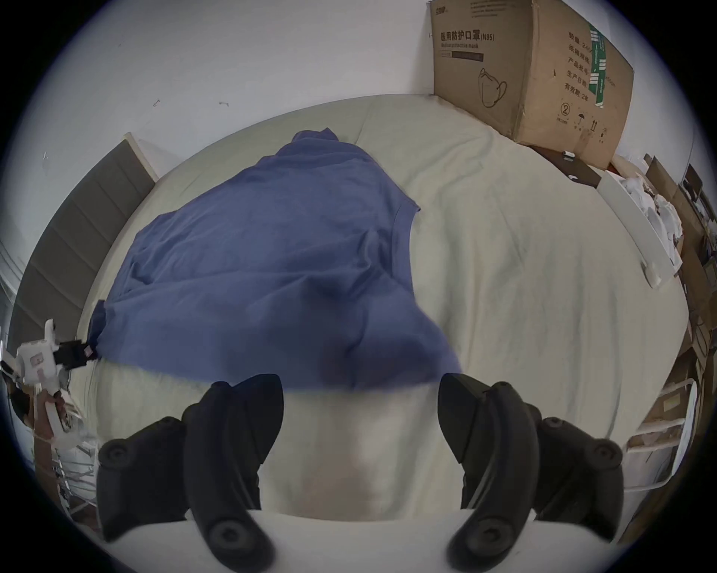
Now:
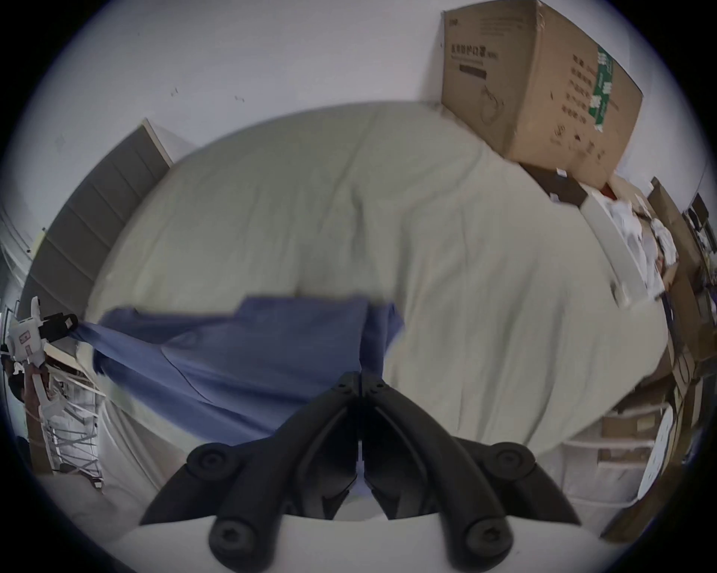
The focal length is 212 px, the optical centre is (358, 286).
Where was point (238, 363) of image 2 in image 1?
hidden
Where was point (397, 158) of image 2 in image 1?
[407, 142]
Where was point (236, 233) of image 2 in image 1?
[222, 239]
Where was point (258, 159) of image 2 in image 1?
[246, 159]
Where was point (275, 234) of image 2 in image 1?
[270, 234]
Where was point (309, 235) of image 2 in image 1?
[316, 232]
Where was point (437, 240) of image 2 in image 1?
[479, 226]
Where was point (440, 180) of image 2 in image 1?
[460, 161]
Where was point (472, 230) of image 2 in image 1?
[511, 213]
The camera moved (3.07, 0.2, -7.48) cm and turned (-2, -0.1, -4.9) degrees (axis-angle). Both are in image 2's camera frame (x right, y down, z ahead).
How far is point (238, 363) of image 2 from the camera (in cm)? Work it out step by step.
Same point in image 1: hidden, so can't triangulate
Depth ≈ 22.2 cm
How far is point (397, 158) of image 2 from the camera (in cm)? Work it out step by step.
Same point in image 1: (407, 142)
Lens distortion: too large to triangulate
Depth ≈ 39.7 cm
